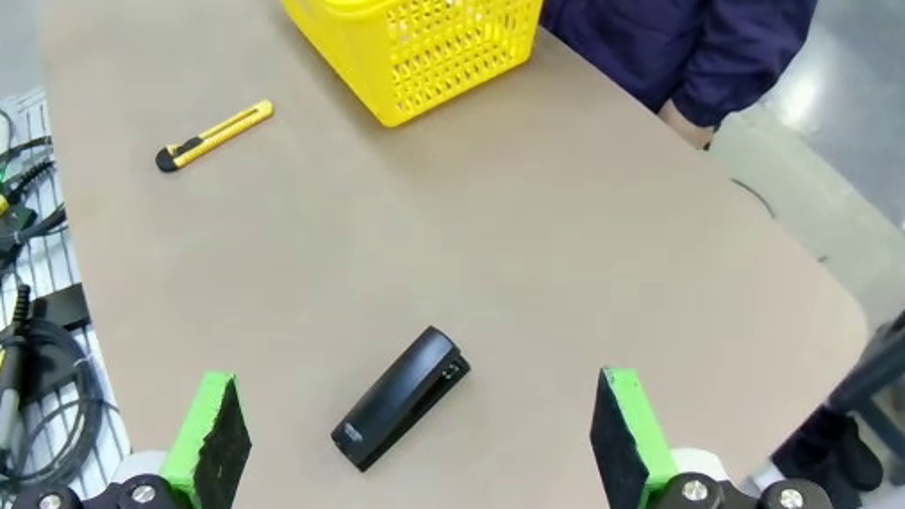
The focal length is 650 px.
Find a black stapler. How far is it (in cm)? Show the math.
Location: (432, 365)
Opposite edges: (344, 453), (454, 343)
Size in the image = sqrt((454 - 344)^2 + (453 - 343)^2) = 156 px
Physical size: about 11.3 cm
Distance = focal length * physical size / size in the image = 650 * 11.3 / 156 = 47.1 cm
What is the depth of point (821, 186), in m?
1.617
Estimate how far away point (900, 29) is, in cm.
201.7
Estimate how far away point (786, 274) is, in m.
0.508
